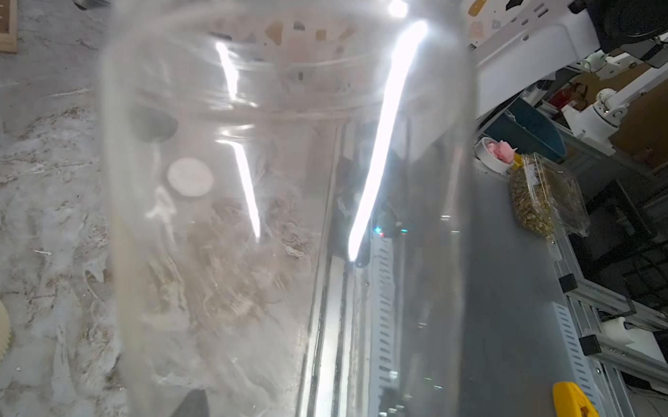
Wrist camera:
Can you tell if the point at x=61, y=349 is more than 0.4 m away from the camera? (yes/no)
No
